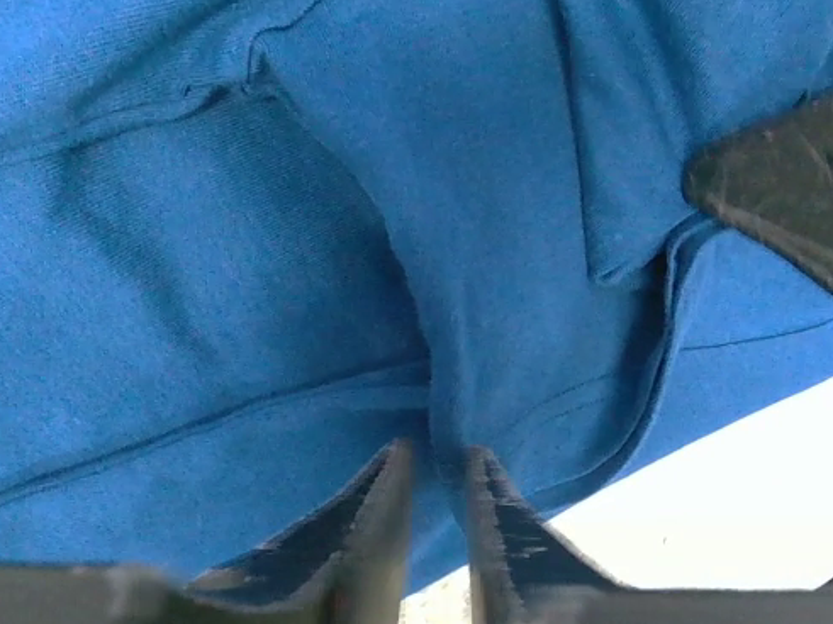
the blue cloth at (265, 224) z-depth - 14.6 cm
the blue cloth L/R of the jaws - left
